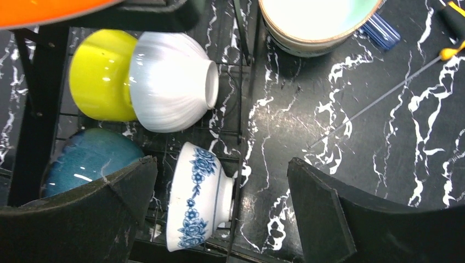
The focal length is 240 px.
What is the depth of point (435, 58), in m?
0.31
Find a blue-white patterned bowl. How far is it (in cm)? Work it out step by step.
Pixel: (200, 197)
Edges: (194, 246), (207, 150)
Size in pixels = √((207 − 194)² + (246 − 150)²) = 97 px
Physical size ≈ 9.6 cm
Distance = focal length × physical size / size in pixels = 240 × 9.6 / 97 = 23.8 cm
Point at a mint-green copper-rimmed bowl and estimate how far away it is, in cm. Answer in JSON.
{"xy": [310, 24], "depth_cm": 23.4}
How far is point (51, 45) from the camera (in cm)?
32.0
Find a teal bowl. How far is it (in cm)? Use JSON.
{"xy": [99, 152], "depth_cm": 24.0}
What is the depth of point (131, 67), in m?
0.22
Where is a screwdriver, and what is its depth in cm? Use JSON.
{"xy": [452, 13], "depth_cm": 29.7}
